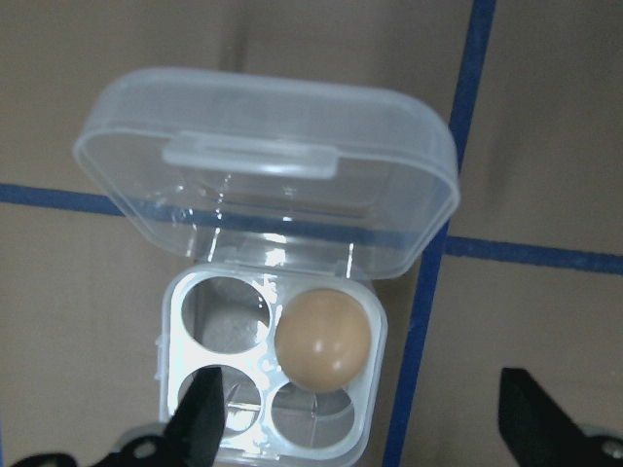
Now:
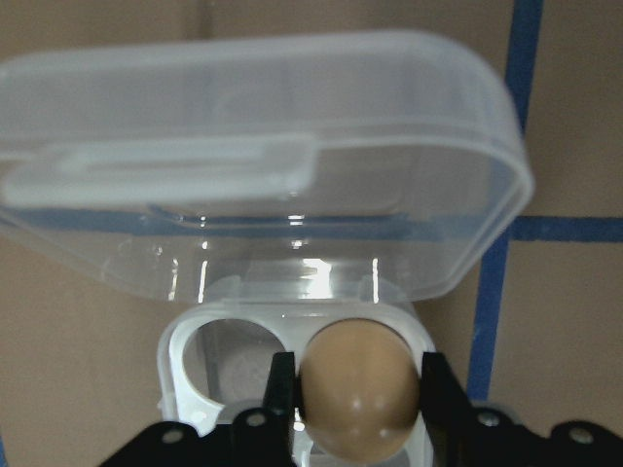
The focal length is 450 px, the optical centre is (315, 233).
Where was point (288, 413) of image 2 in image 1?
on the gripper
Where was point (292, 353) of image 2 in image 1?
moved
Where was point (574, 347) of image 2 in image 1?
[487, 345]
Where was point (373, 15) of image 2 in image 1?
[352, 71]
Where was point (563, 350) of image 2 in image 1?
[477, 346]
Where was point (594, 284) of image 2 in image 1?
[504, 295]
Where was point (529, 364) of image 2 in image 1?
[450, 355]
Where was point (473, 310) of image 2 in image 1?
[410, 308]
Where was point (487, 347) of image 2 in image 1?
[419, 339]
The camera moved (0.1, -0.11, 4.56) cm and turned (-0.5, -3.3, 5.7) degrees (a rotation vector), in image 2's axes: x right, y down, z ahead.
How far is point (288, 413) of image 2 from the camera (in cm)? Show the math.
In image 1: it moves with the camera, so can't triangulate
Estimated depth ~ 12.1 cm
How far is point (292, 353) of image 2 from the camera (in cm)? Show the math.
In image 1: it moved, so can't triangulate
Estimated depth ~ 14.9 cm
